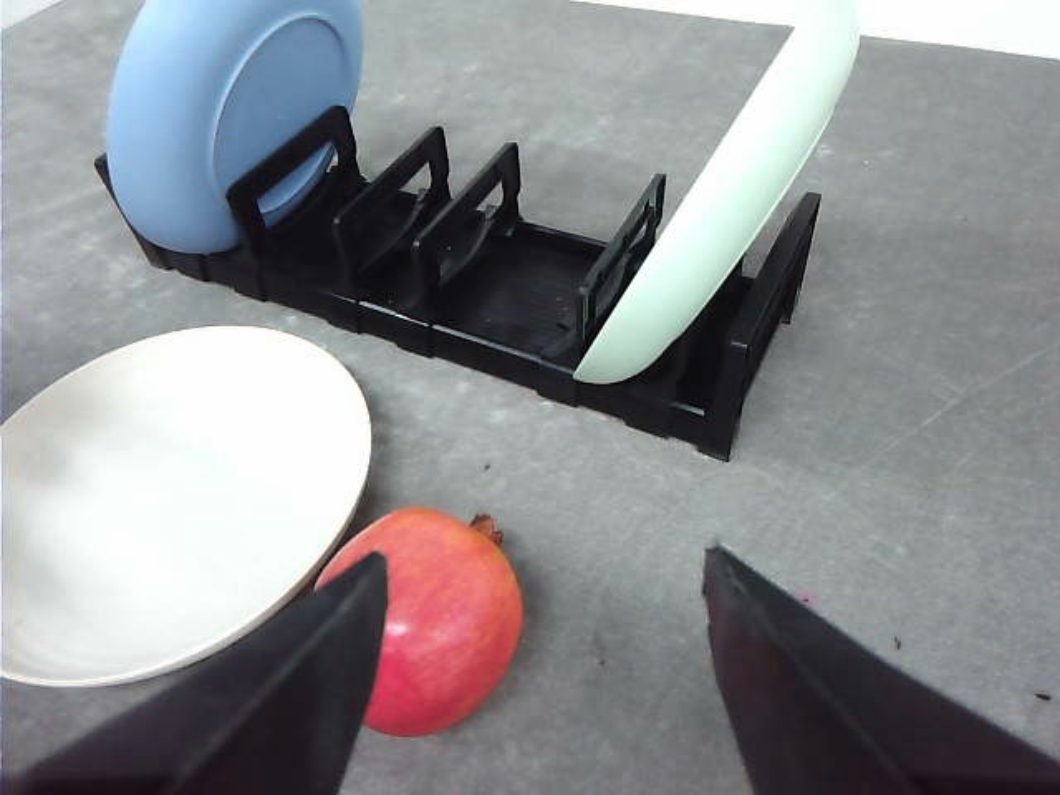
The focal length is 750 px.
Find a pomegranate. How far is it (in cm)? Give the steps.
Pixel: (454, 611)
Endpoints: (392, 514), (465, 716)
Apparent size = √((465 - 392)² + (716 - 514)²) = 215 px
True size ≈ 7.6 cm
Depth = focal length · true size / apparent size = 750 · 7.6 / 215 = 26.5 cm
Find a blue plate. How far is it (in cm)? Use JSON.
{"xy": [219, 81], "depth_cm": 37.2}
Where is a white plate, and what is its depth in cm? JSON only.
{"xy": [186, 476], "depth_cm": 38.3}
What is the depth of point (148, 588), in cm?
34.0
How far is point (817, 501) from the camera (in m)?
0.345
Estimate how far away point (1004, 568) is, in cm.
31.7
